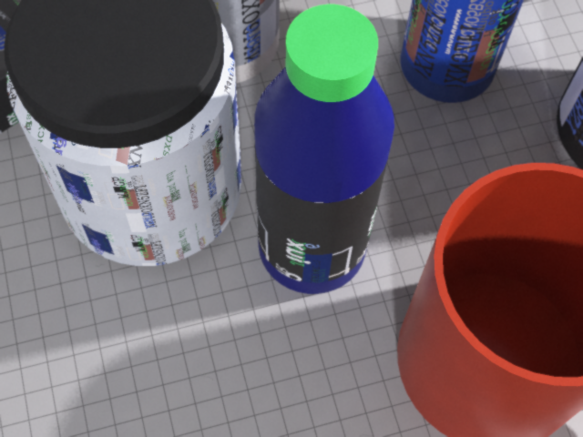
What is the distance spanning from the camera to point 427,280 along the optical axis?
0.35 metres

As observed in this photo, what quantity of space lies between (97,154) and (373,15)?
0.22 metres

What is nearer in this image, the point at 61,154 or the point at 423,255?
the point at 61,154

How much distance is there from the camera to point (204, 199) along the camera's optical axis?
1.326ft

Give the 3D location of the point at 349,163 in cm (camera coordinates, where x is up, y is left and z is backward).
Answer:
(2.0, -2.1, -33.5)

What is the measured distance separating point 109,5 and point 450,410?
0.691 ft

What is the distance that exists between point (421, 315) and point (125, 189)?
0.13m

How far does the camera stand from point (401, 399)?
42.1 centimetres

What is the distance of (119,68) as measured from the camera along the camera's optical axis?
346 millimetres

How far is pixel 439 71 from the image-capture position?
18.36 inches

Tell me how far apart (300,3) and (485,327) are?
0.20 meters

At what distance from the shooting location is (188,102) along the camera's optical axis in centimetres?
34.2

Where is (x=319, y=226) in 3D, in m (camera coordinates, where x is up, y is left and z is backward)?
(-0.003, -0.011, -0.373)

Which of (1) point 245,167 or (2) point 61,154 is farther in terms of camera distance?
(1) point 245,167

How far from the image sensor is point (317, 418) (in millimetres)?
417

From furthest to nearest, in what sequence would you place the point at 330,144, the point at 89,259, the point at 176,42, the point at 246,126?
the point at 246,126
the point at 89,259
the point at 176,42
the point at 330,144

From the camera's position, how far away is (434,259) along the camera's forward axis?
1.094 ft

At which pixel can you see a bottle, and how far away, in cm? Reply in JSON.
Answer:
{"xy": [321, 151], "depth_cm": 32.9}
